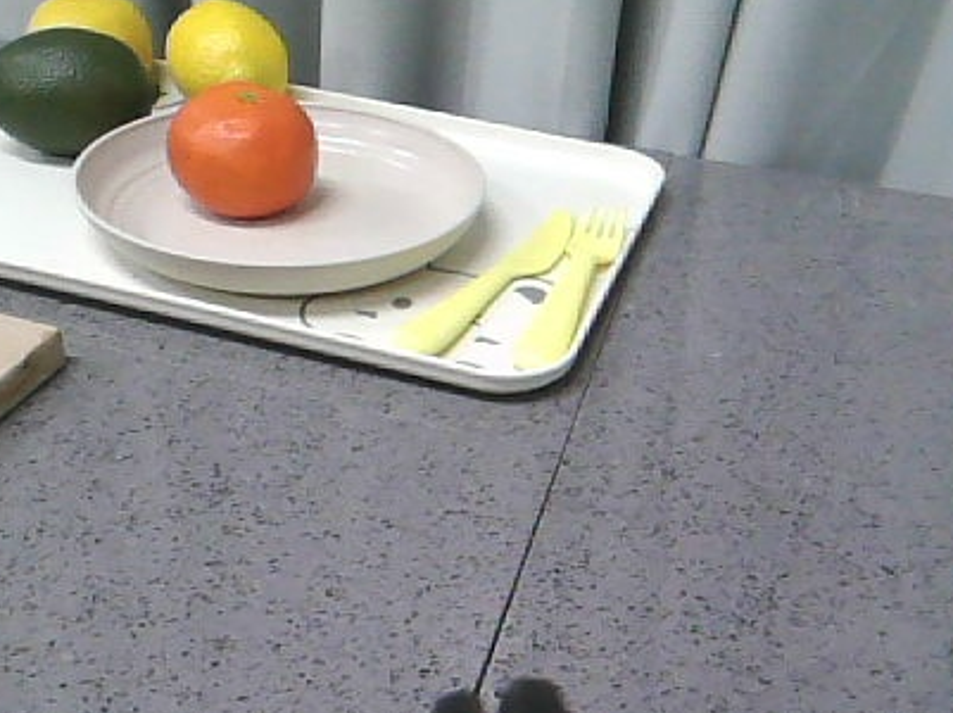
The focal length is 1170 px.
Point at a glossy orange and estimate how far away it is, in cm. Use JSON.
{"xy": [243, 155], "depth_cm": 55.2}
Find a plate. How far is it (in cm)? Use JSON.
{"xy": [395, 196], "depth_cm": 62.2}
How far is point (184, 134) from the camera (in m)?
0.558
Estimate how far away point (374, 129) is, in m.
0.661
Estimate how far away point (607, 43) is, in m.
0.708
